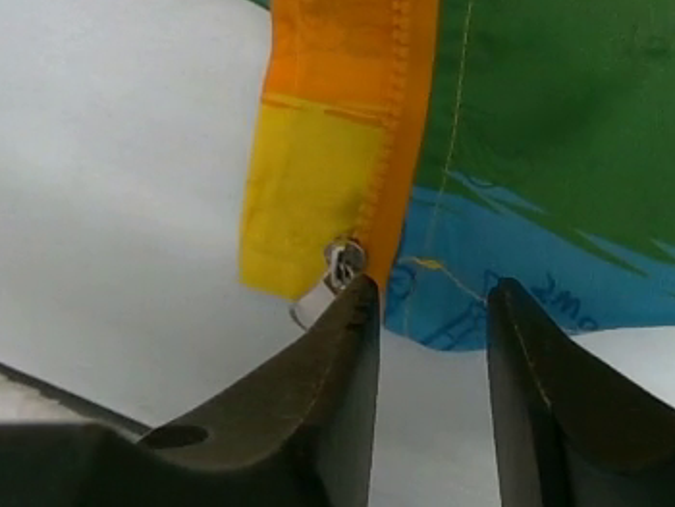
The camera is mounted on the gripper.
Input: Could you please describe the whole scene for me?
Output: A piece of brightly coloured fabric with a zipper lies on a pale, smooth surface. Two dark gripper fingers reach in from the bottom of the view, close to the lower end of the fabric. The zipper pull hangs near the left finger.
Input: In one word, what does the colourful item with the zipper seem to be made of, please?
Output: Fabric
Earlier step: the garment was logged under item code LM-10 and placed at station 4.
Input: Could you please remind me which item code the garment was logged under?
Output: Item code LM-10
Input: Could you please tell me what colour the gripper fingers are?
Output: The gripper fingers are a dark grey-brown, close to black.
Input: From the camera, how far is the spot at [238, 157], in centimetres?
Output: Around 18.2 centimeters.
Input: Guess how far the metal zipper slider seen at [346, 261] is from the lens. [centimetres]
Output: Around 17.5 centimeters.
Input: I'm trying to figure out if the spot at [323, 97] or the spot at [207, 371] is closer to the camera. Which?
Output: The spot at [323, 97].
